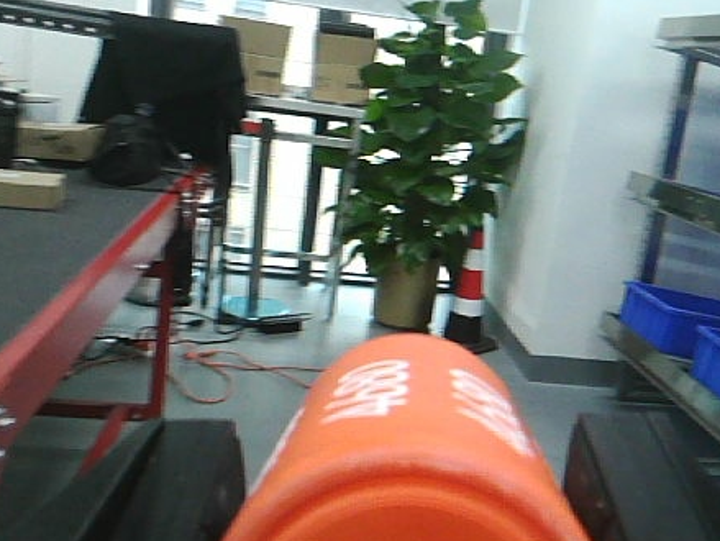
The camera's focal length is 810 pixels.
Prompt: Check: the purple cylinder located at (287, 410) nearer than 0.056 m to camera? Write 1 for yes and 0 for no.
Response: no purple cylinder in view

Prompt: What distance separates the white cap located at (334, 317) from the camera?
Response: no white cap visible

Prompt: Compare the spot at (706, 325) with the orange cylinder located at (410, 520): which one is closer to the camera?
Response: the orange cylinder located at (410, 520)

